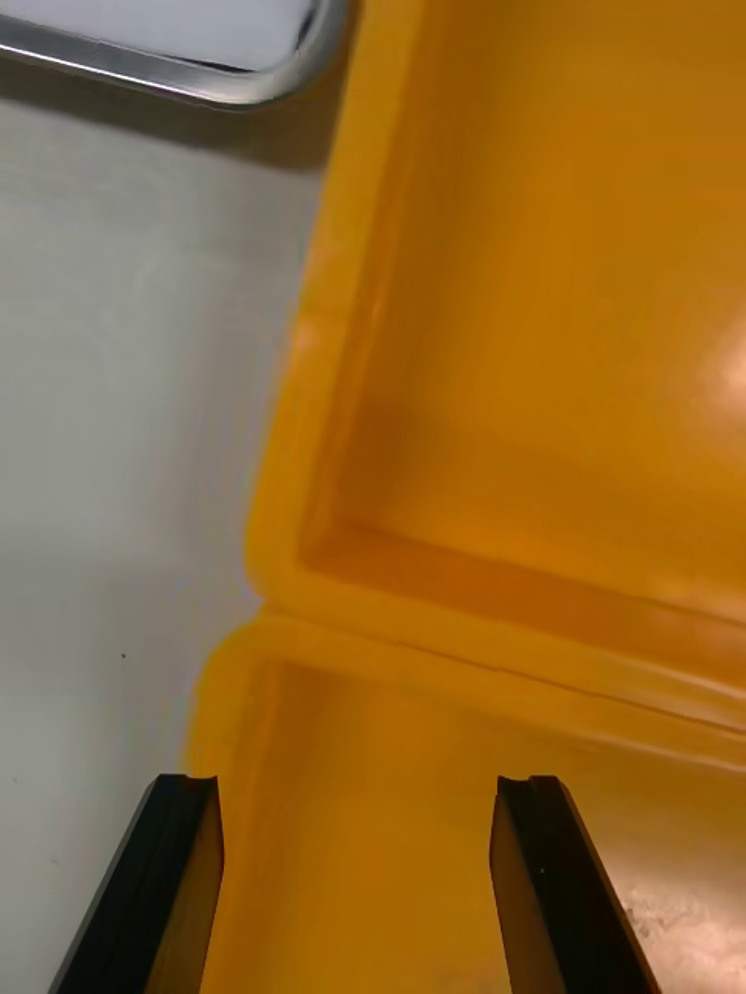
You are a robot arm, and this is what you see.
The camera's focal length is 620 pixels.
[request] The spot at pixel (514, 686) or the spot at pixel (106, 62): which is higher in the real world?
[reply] The spot at pixel (514, 686)
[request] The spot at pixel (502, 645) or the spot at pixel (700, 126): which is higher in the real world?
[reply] The spot at pixel (502, 645)
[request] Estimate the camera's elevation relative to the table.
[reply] 24.3 cm
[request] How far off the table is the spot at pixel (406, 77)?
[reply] 5.8 cm
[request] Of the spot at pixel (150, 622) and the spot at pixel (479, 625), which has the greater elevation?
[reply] The spot at pixel (479, 625)
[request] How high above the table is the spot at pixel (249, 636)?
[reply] 6.0 cm
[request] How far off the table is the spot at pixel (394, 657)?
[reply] 5.8 cm
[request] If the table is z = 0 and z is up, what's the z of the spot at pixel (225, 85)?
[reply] 1.7 cm
